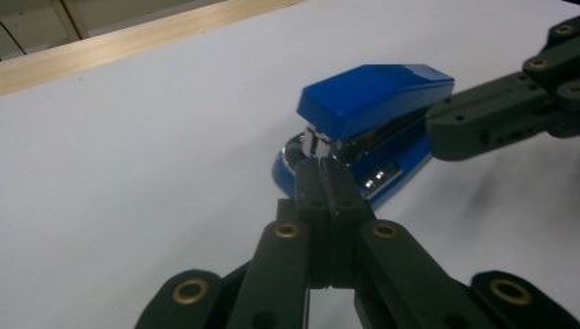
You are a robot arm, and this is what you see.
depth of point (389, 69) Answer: 5.7 inches, roughly.
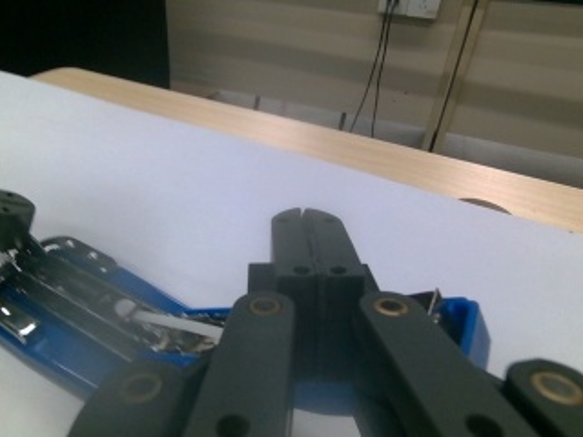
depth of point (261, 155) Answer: 12.3 inches, roughly.
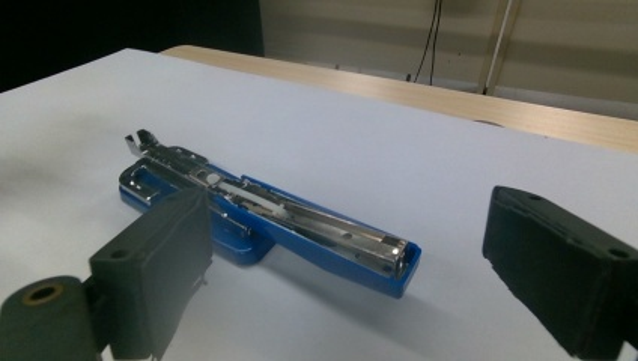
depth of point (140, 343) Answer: 2.5 inches, roughly.
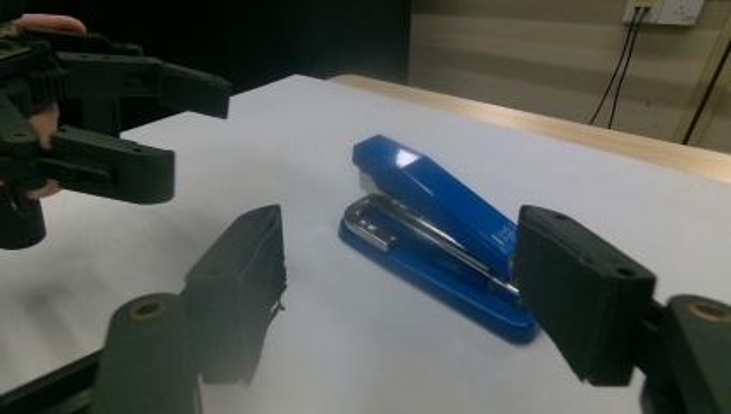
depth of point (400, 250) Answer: 8.5 inches, roughly.
